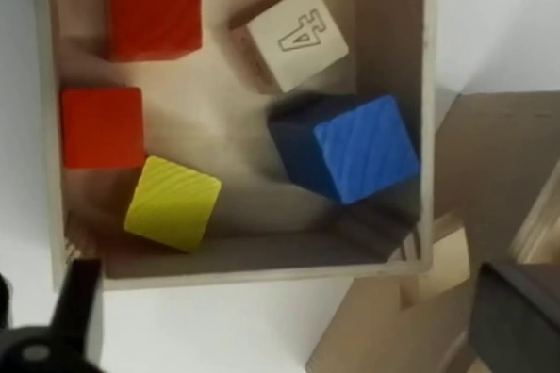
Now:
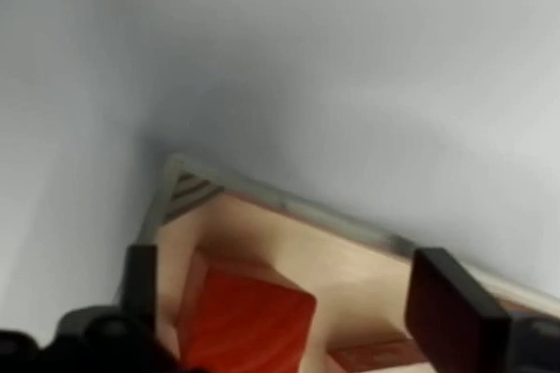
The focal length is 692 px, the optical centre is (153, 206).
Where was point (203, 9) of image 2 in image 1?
out of view
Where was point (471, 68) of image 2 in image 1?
out of view
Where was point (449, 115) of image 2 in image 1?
out of view
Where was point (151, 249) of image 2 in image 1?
on the gripper
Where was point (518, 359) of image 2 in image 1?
on the gripper
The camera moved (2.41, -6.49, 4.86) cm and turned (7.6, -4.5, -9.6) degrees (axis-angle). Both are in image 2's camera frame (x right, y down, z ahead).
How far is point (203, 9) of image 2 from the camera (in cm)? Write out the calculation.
Same point in image 1: out of view, so can't triangulate
Depth ≈ 23.8 cm
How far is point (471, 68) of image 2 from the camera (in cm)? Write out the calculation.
Same point in image 1: out of view, so can't triangulate
Depth ≈ 23.9 cm
